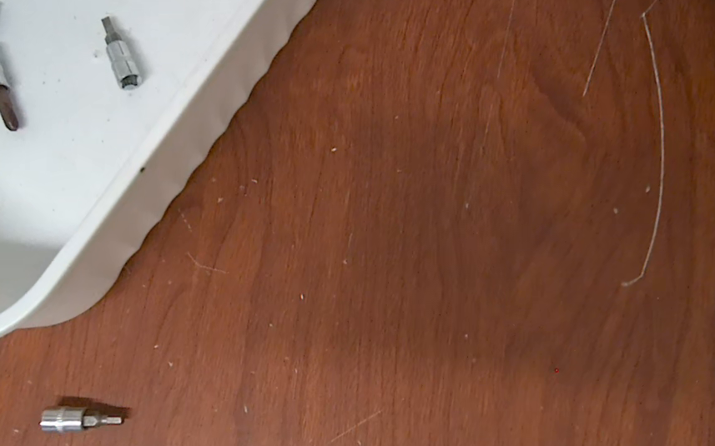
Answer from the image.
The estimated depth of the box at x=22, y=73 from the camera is 27 centimeters.
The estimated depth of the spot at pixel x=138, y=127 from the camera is 26 centimeters.
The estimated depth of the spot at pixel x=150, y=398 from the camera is 23 centimeters.
